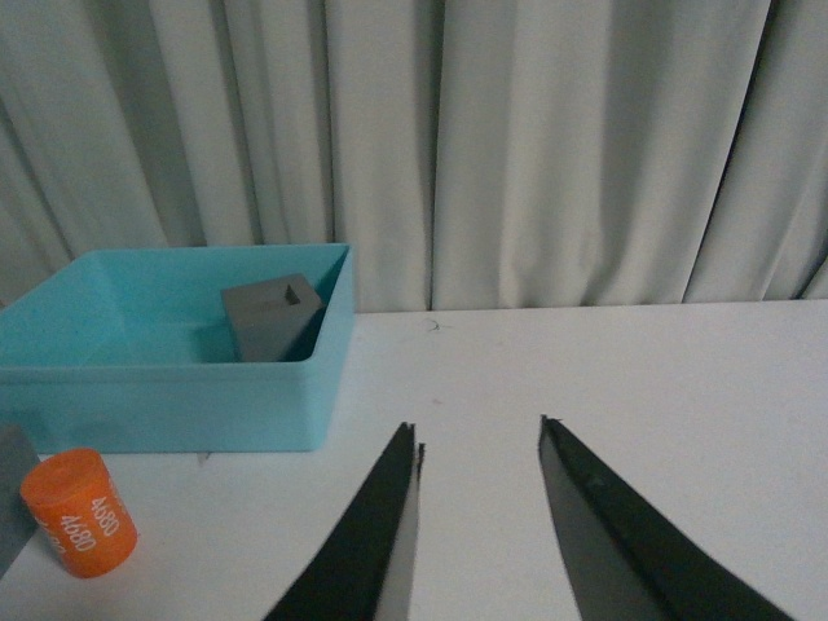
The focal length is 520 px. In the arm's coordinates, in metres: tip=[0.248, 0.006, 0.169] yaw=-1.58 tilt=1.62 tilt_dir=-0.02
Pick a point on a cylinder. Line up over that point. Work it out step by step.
Cylinder: pixel (70, 494)
Going straight down, the gripper lands: below the picture
Offset right in the picture ≈ -0.229 m
Offset up in the picture ≈ 0.154 m
Picture right, in the arm's axes = (cos(yaw), sin(yaw)) = (cos(-1.58), sin(-1.58)) = (-0.009, -1.000)
Picture up, in the arm's axes = (-sin(yaw), cos(yaw)) = (1.000, -0.009)
Move = offset right × picture right + offset up × picture up = -0.229 × (-0.009, -1.000) + 0.154 × (1.000, -0.009) = (0.156, 0.228) m
New position = tip + move = (0.248, 0.006) + (0.156, 0.228) = (0.404, 0.234) m
Distance to move = √(0.156² + 0.228²) = 0.276 m
Lined up before moving (within 0.02 m)? 0.276 ≥ 0.02, so no
